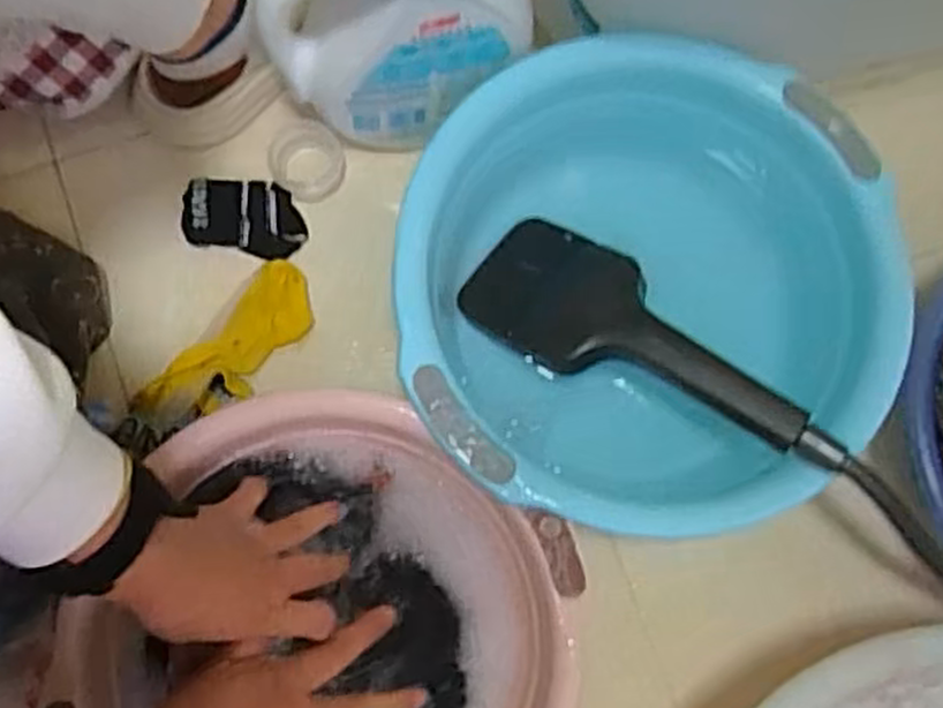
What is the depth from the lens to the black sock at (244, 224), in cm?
67.1
